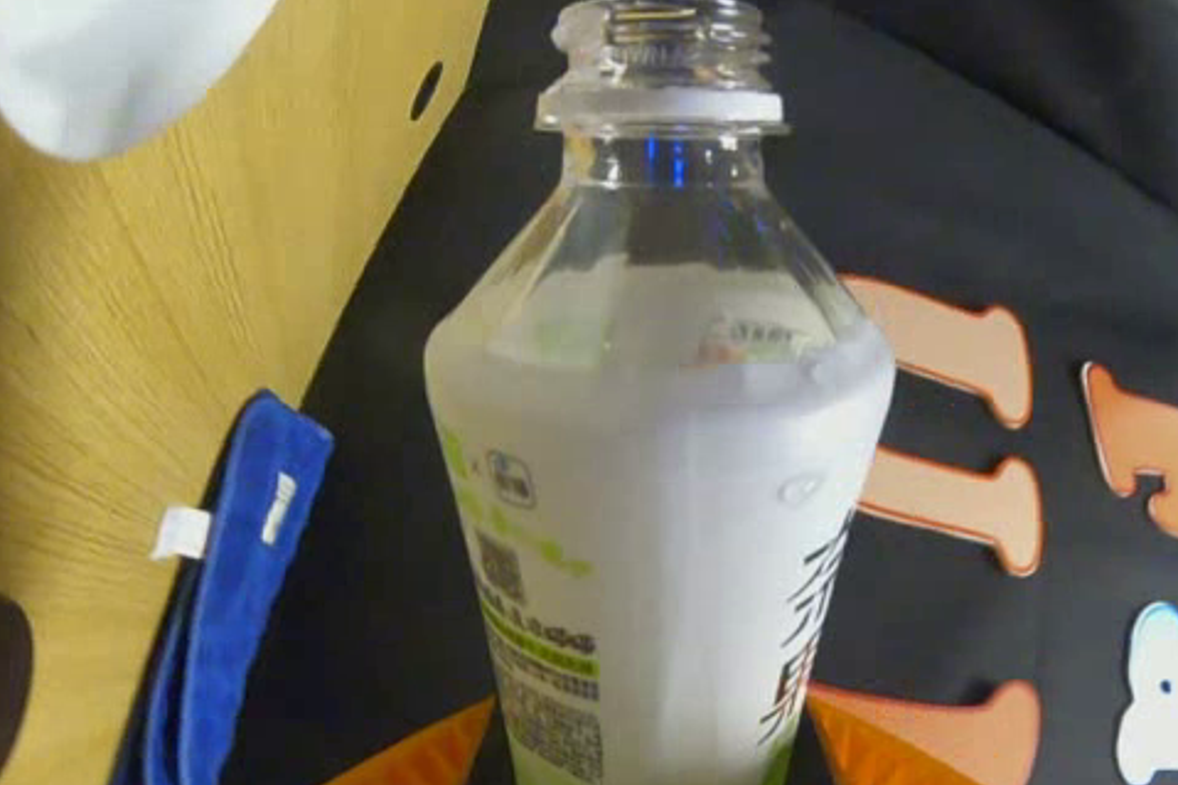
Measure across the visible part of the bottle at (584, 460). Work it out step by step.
True size ≈ 5.1 cm
Edge pixels: (437, 424), (848, 525)
Size in the image = √((848 − 437)² + (525 − 424)²) = 423 px
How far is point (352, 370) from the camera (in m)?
0.58
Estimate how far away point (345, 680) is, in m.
0.48
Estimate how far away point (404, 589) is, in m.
0.52
